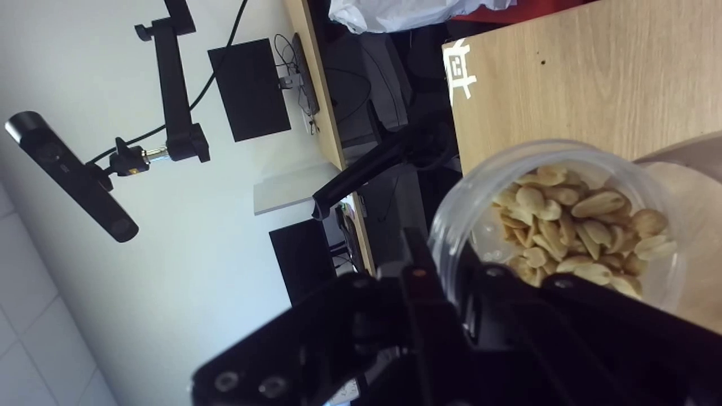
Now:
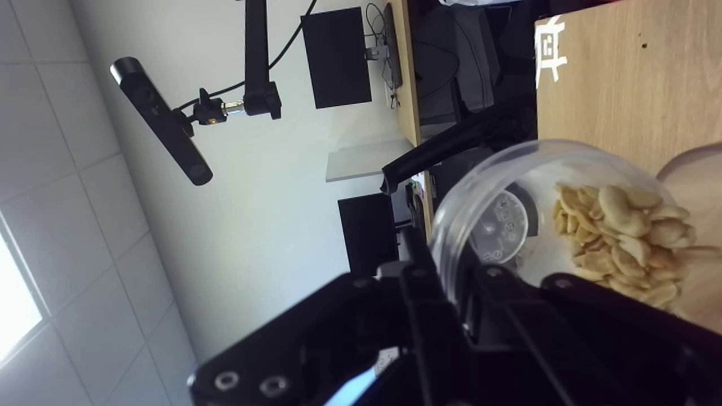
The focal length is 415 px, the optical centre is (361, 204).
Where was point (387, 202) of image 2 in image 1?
[319, 227]
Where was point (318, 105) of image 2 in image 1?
[236, 138]
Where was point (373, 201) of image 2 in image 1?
[304, 228]
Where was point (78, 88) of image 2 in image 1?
out of view
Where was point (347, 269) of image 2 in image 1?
[287, 300]
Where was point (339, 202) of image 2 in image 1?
[271, 233]
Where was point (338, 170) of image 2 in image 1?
[265, 201]
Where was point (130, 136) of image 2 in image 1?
[23, 192]
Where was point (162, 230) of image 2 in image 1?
[73, 291]
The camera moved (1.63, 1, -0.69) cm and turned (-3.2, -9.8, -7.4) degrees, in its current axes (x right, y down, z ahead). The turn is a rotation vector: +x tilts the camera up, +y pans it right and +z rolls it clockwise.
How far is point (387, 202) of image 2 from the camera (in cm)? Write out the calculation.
In image 1: (319, 227)
Lens distortion: small
Corrected for the turn = (319, 227) rotated by (3.2, 9.8, 7.4) degrees = (389, 203)
Parallax in x = 389 - 387 = 2 px, too small to triangulate
Depth: about 312.1 cm
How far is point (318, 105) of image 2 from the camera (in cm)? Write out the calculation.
In image 1: (236, 138)
Lens distortion: small
Corrected for the turn = (236, 138) rotated by (3.2, 9.8, 7.4) degrees = (320, 106)
Parallax in x = 320 - 318 = 2 px, too small to triangulate
Depth: about 253.9 cm
